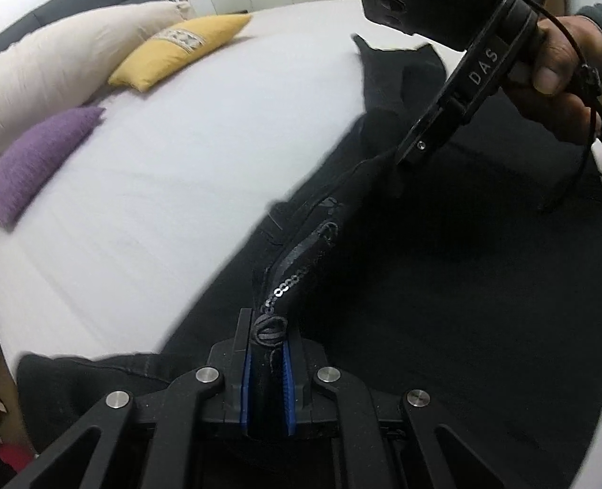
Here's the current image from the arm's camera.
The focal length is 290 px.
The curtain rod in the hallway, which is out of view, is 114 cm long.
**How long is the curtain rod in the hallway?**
The curtain rod in the hallway is 114 cm long.

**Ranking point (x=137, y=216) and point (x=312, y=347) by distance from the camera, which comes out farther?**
point (x=137, y=216)

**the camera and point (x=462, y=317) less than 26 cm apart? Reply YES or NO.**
YES

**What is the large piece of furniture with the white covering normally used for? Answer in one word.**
Sleeping

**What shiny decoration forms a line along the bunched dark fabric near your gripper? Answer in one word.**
Sequins

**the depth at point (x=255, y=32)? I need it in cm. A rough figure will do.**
91

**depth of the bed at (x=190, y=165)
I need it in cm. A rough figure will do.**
41

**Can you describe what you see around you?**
My gripper is at a bunched-up part of a black garment with shiny trim, which is spread out on a white bed. A person's hand holds another black gripper device at the upper right. Several pillows, including a purple one, lie on the far side of the bed.

